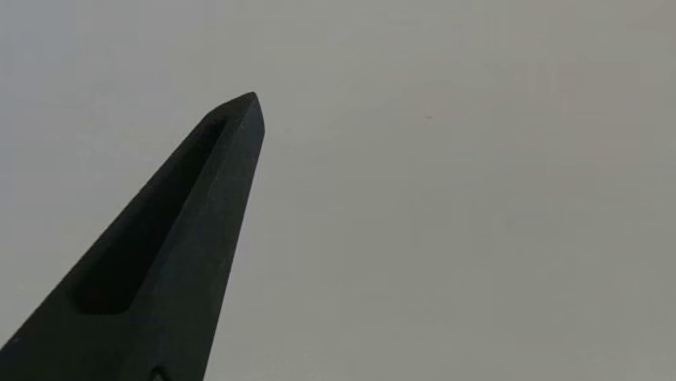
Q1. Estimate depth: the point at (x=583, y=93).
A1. Along the camera's viewing axis, the point at (x=583, y=93) is 30.5 cm out.

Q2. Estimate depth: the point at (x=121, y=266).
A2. Along the camera's viewing axis, the point at (x=121, y=266) is 8.8 cm out.

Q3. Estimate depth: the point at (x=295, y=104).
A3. Along the camera's viewing axis, the point at (x=295, y=104) is 29.7 cm out.

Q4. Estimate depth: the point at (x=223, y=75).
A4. Along the camera's viewing axis, the point at (x=223, y=75) is 31.2 cm out.

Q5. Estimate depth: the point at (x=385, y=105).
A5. Along the camera's viewing axis, the point at (x=385, y=105) is 29.7 cm out.

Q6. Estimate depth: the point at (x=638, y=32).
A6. Along the camera's viewing axis, the point at (x=638, y=32) is 34.6 cm out.

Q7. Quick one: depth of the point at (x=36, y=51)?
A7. Along the camera's viewing axis, the point at (x=36, y=51) is 32.4 cm out.

